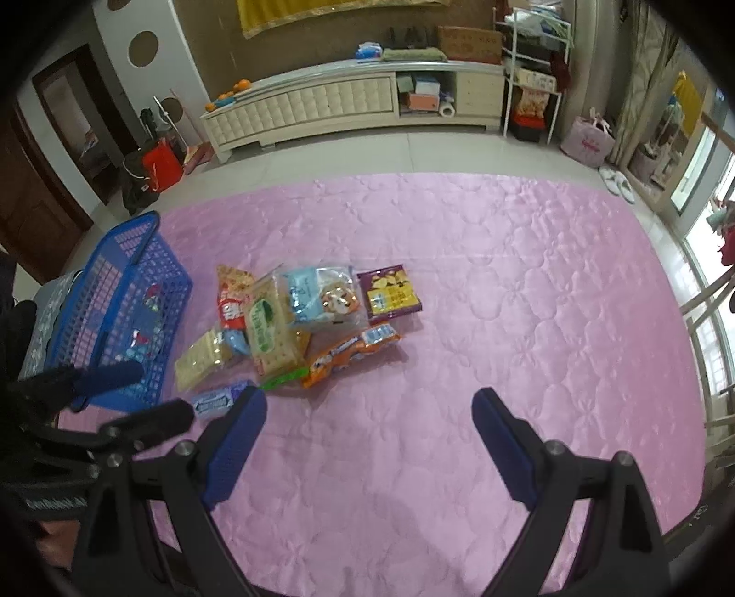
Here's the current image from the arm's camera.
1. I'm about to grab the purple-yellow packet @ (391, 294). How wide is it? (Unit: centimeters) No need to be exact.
5 centimeters.
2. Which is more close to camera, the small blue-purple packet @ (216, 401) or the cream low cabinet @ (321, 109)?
The small blue-purple packet.
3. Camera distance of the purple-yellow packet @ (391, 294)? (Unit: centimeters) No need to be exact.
29 centimeters.
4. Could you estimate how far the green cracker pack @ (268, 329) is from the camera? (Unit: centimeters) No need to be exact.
28 centimeters.
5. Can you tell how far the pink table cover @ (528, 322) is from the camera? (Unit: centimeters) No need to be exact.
27 centimeters.
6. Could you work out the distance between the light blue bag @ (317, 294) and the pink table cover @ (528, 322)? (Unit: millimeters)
226 millimeters.
